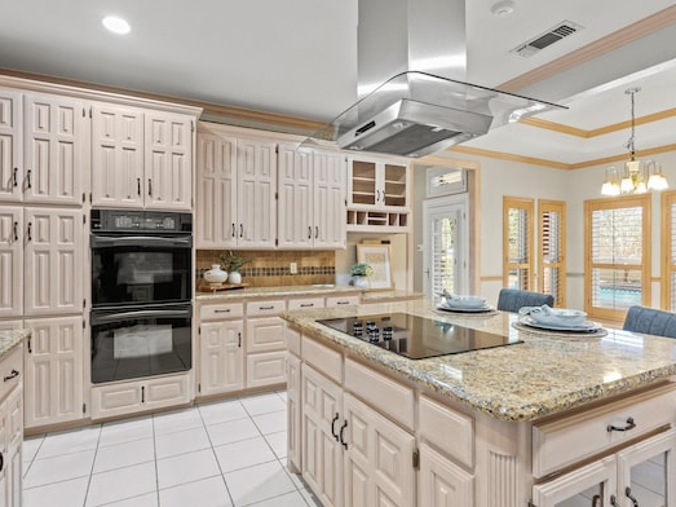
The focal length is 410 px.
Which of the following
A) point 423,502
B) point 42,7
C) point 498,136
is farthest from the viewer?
point 498,136

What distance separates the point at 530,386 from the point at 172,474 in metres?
2.24

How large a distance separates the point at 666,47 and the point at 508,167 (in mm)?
3439

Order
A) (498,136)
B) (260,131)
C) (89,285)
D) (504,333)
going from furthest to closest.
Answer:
(498,136) → (260,131) → (89,285) → (504,333)

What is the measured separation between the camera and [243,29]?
2719 mm

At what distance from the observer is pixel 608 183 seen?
15.0 feet

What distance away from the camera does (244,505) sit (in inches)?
85.0

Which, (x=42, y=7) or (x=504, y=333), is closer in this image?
(x=504, y=333)

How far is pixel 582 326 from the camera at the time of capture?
6.04 ft

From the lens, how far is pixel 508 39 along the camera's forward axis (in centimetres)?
287

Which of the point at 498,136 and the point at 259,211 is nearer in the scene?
the point at 259,211

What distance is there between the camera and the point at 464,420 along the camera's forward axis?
1.17m

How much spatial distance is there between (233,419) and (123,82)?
297cm

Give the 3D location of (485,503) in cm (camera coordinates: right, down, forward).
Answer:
(40, 68, 111)

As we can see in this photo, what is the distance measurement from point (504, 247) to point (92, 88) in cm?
543

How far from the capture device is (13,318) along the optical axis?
2842mm

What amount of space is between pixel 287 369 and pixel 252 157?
2.26m

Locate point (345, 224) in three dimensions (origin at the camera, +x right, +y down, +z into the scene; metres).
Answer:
(0.08, -0.32, 4.43)

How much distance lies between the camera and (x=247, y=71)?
132 inches

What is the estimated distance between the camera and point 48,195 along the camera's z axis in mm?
2926

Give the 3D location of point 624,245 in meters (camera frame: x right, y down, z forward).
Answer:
(4.36, -0.13, 6.25)

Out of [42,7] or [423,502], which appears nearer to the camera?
[423,502]

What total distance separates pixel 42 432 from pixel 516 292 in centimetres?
372
